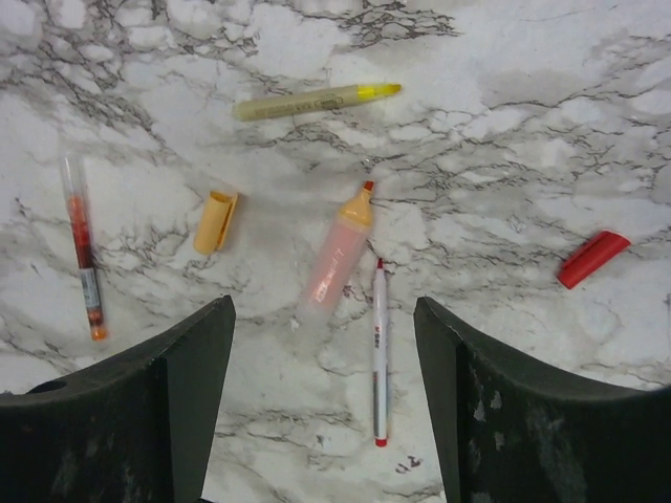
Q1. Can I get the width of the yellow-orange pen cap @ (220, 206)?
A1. About 1.7 cm

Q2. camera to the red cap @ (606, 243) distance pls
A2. About 23.4 cm

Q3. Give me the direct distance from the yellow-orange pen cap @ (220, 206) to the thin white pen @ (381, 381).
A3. About 15.9 cm

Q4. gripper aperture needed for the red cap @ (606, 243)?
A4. About 1.5 cm

